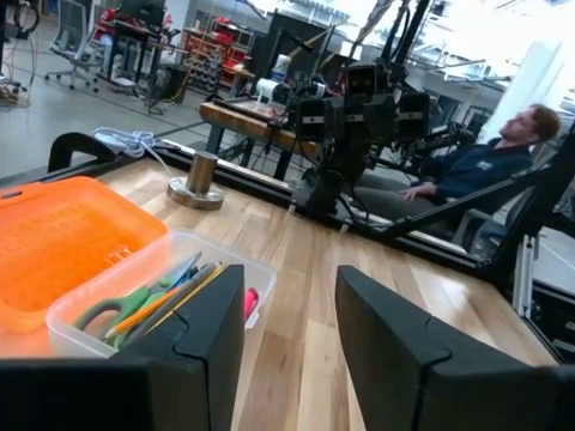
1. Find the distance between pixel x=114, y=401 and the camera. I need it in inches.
roughly 1.3in
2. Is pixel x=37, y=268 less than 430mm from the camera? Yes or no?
yes
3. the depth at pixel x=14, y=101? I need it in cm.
roughly 358.1cm
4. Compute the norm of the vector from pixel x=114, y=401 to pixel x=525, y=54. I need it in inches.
roughly 221.8in
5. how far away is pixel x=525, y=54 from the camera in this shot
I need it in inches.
roughly 181.3in
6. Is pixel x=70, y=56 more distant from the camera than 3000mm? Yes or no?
yes
